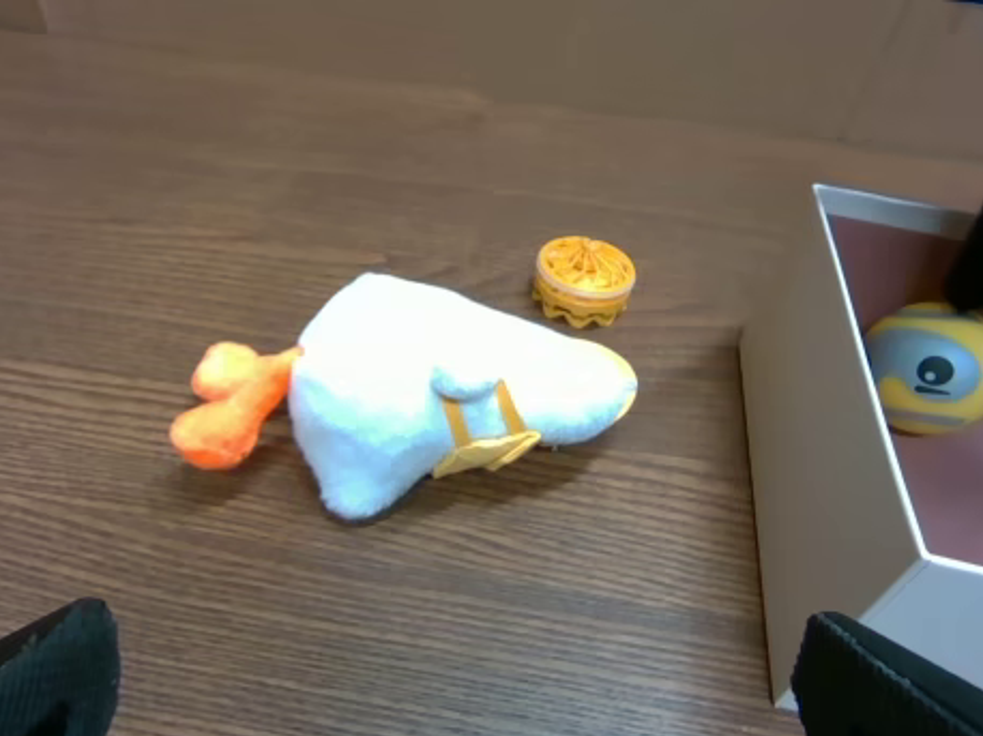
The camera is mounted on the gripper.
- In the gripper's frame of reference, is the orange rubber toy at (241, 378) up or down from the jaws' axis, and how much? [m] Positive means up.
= -0.036
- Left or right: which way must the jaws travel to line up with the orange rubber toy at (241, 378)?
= left
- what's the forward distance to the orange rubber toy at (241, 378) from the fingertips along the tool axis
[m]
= 0.158
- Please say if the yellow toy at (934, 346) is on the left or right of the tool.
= right
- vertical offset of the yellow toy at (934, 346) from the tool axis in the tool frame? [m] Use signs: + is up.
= -0.040
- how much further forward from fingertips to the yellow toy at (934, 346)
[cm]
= 19.9
